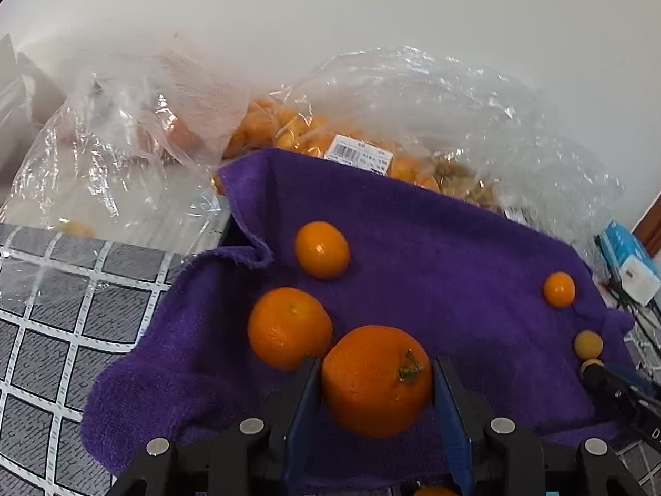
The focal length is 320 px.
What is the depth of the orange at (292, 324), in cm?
14.4
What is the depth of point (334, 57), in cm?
24.8
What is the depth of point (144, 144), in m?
0.164
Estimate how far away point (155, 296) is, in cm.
14.2
